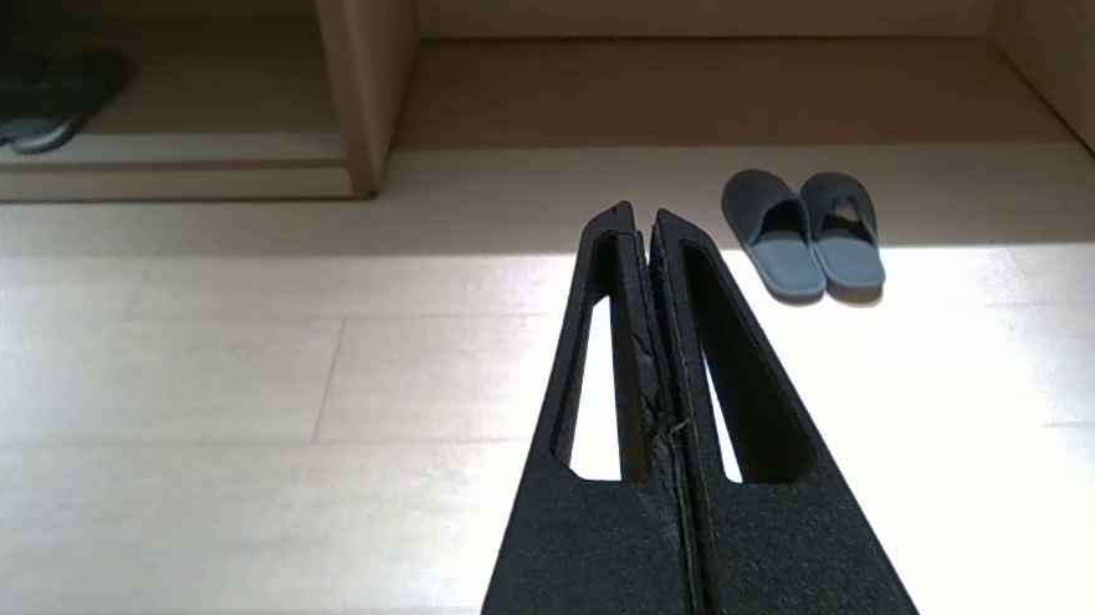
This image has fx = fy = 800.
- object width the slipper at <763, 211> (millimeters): 98
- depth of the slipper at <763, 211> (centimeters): 111.9
